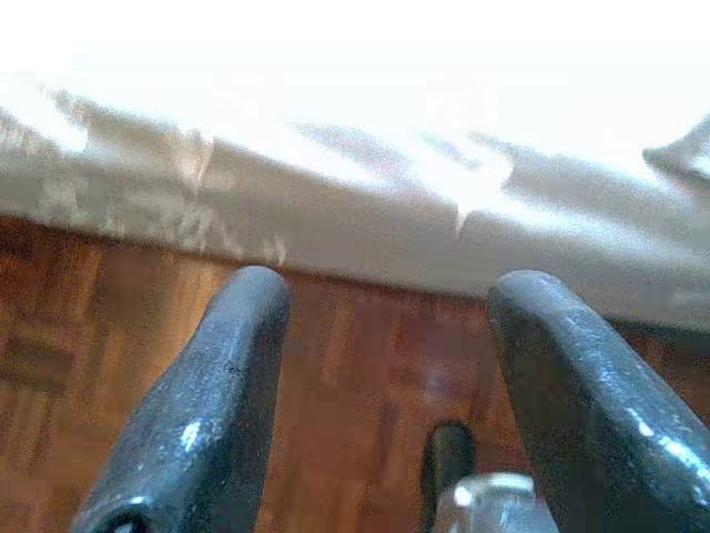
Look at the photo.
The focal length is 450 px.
depth at the point at <438, 307>: 67cm
est. distance the point at <576, 116> to the point at <438, 307>: 45cm
d(the point at <294, 504>, the point at <34, 412>): 44cm
closer to camera (the point at <46, 167> vs the point at <599, 210>): the point at <599, 210>
far object the point at <294, 504> vs the point at <686, 52>: the point at <294, 504>
the point at <576, 116> observed depth: 25cm
the point at <34, 412> camera distance: 70cm
